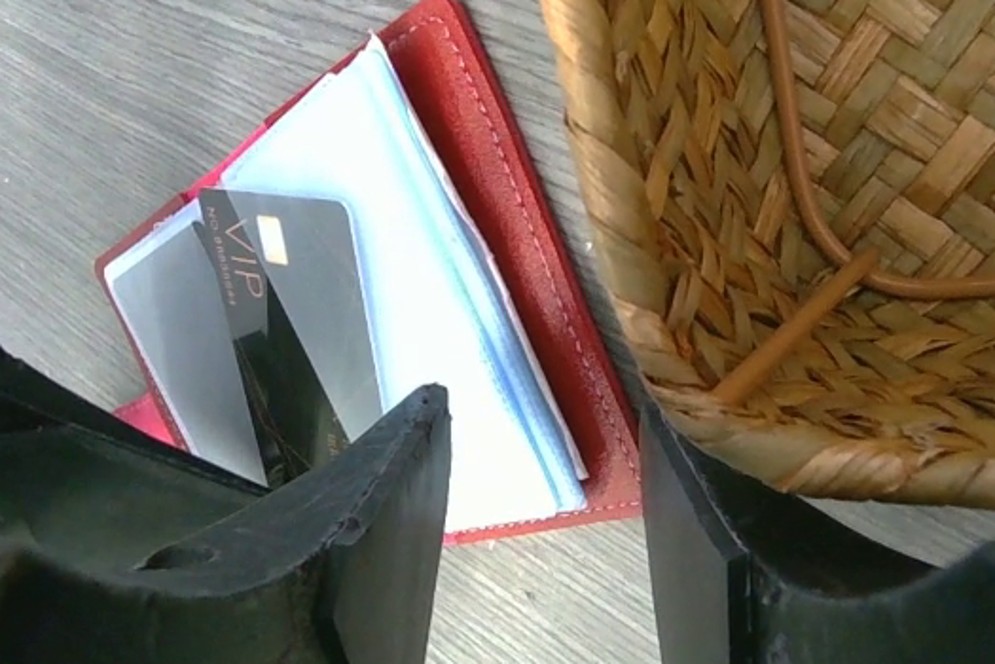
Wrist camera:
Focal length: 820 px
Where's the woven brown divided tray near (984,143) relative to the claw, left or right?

Confirmed: right.

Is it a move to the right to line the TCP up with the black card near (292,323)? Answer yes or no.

no

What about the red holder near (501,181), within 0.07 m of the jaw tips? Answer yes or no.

yes

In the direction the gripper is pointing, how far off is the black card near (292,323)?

I'd say 0.036 m.

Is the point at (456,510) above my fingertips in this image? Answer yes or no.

No.

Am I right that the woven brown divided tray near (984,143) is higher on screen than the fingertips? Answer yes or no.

Yes.

